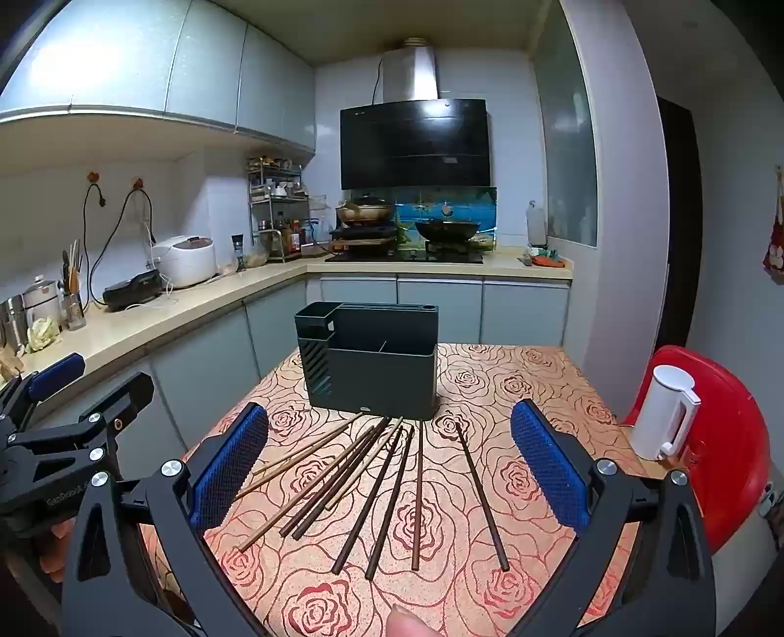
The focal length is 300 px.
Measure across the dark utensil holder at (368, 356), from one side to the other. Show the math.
Real size ~ 17.2 cm
Edge pixels: (364, 412), (367, 304)
Size in the image = sqrt((367 - 364)**2 + (412 - 304)**2) = 108 px
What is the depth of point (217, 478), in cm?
7.1
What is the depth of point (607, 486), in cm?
5.6
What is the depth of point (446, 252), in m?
1.490
